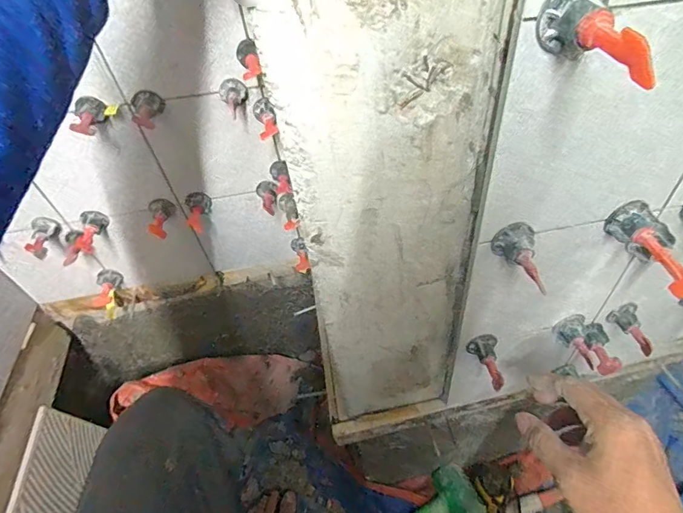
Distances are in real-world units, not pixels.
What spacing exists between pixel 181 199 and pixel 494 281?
1.482ft

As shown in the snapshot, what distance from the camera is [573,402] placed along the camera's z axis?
12.33 inches

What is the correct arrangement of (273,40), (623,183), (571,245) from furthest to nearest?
1. (571,245)
2. (623,183)
3. (273,40)

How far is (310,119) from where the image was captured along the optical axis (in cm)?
22.7

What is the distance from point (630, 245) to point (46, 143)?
433 millimetres

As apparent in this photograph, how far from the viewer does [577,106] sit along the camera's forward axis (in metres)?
0.222

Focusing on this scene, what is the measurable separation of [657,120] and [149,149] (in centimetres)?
53.3

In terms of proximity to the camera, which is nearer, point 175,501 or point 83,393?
point 175,501

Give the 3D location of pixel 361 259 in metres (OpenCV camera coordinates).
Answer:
(0.016, 0.003, 0.317)

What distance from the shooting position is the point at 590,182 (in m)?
0.268

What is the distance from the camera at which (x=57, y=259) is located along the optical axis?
0.647 m

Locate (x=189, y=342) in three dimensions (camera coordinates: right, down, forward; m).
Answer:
(-0.325, 0.187, 0.924)

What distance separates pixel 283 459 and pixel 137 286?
0.464m

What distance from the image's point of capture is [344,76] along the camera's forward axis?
0.694 feet

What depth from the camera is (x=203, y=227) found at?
646 mm

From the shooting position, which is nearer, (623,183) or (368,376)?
(623,183)

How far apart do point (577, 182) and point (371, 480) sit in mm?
738

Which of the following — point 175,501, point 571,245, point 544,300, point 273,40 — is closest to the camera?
point 273,40

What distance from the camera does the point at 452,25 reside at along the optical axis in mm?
199

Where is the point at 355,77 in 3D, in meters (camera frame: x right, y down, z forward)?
(0.008, -0.092, 0.212)

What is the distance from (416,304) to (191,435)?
333 millimetres

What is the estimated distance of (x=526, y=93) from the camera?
0.213 meters

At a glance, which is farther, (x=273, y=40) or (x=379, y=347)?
(x=379, y=347)
